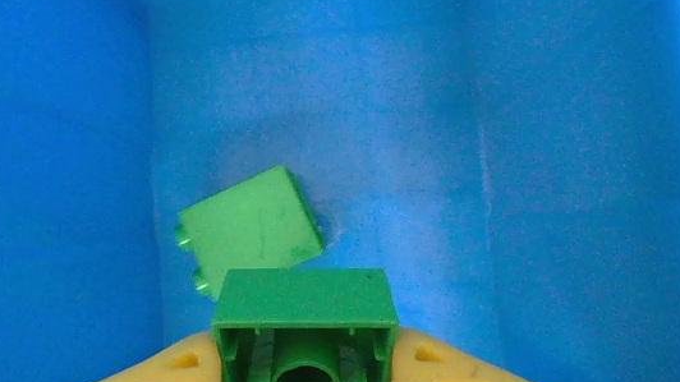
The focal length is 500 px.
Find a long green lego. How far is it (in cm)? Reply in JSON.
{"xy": [304, 337], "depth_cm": 8.6}
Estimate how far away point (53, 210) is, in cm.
13.1
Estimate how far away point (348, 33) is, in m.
0.20
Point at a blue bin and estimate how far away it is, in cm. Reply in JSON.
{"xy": [464, 47], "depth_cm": 19.1}
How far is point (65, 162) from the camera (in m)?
0.14
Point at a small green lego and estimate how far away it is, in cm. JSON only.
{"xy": [256, 224], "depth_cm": 16.2}
